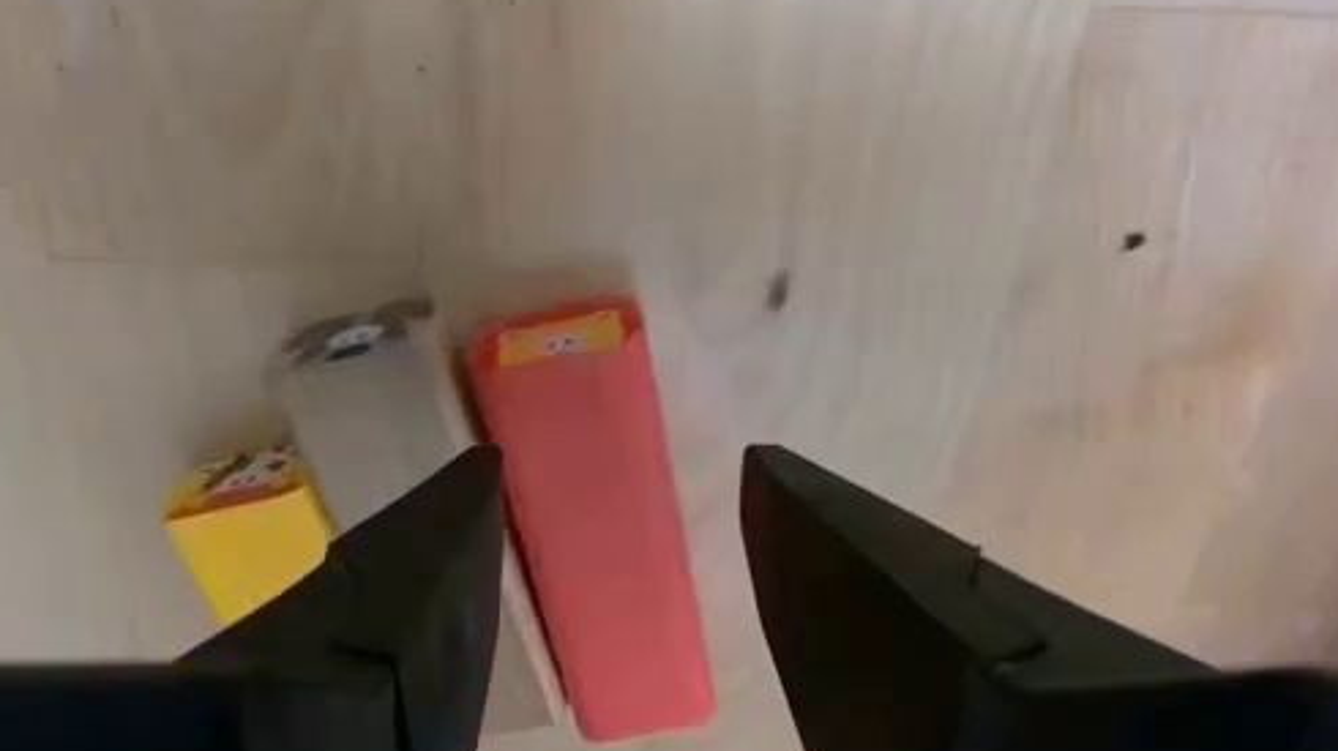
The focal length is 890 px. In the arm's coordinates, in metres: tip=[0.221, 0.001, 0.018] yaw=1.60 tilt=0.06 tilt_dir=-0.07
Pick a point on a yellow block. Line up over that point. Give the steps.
Yellow block: at (249, 525)
Spot straight below the gripper: (627, 430)
Error right in the picture ≈ -0.052 m
Error up in the picture ≈ -0.015 m
Picture right, in the arm's axes = (cos(yaw), sin(yaw)) = (cos(1.60), sin(1.60)) = (-0.029, 1.000)
Picture up, in the arm's axes = (-sin(yaw), cos(yaw)) = (-1.000, -0.029)
Move = error right × picture right + error up × picture up = -0.052 × (-0.029, 1.000) + (-0.015) × (-1.000, -0.029) = (0.017, -0.052) m
Target = tip + move = (0.221, 0.001) + (0.017, -0.052) = (0.238, -0.051) m
Distance to move = √(0.017² + (-0.052)²) = 0.055 m
Already lined up (within 0.02 m)? 0.055 ≥ 0.02, so no
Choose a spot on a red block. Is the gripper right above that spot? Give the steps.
Red block: at (563, 359)
Spot straight below the gripper: (627, 430)
Error right in the picture ≈ -0.009 m
Error up in the picture ≈ 0.010 m
Picture right, in the arm's axes = (cos(yaw), sin(yaw)) = (cos(1.60), sin(1.60)) = (-0.029, 1.000)
Picture up, in the arm's axes = (-sin(yaw), cos(yaw)) = (-1.000, -0.029)
Move = error right × picture right + error up × picture up = -0.009 × (-0.029, 1.000) + 0.010 × (-1.000, -0.029) = (-0.010, -0.009) m
Target = tip + move = (0.221, 0.001) + (-0.010, -0.009) = (0.211, -0.008) m
Distance to move = √((-0.010)² + (-0.009)²) = 0.013 m
Lined up (within 0.02 m)? 0.013 < 0.02, so yes
